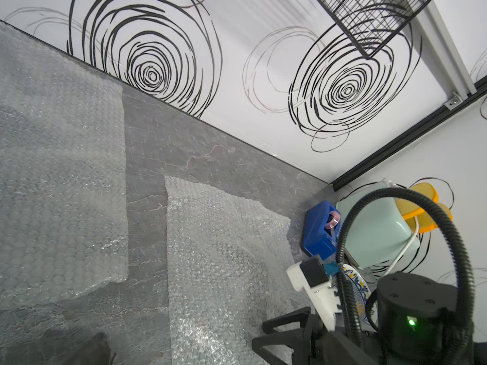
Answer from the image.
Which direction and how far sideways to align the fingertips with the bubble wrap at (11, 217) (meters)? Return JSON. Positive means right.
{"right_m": -0.220}
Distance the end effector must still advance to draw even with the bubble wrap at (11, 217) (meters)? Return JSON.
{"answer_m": 0.151}
